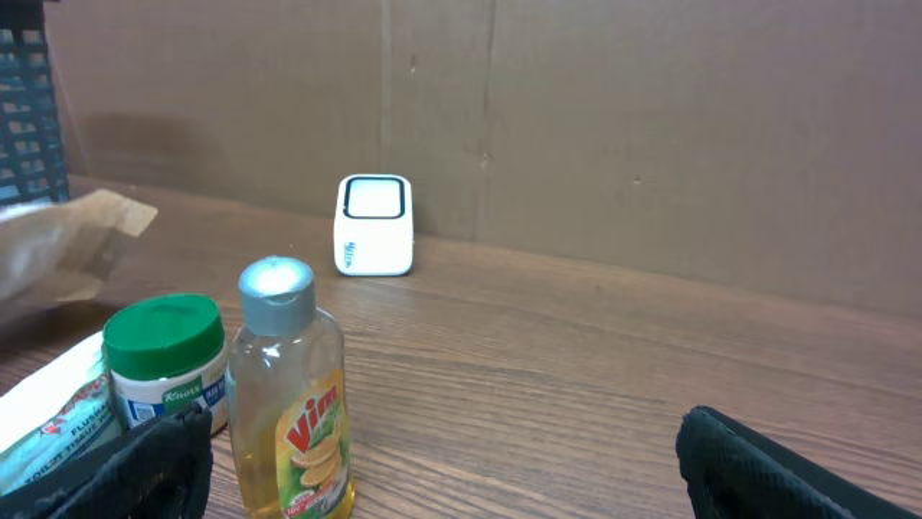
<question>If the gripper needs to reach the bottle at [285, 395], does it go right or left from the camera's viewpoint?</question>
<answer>left</answer>
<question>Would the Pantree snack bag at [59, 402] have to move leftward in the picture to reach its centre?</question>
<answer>no</answer>
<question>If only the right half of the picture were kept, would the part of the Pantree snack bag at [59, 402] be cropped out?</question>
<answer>yes</answer>
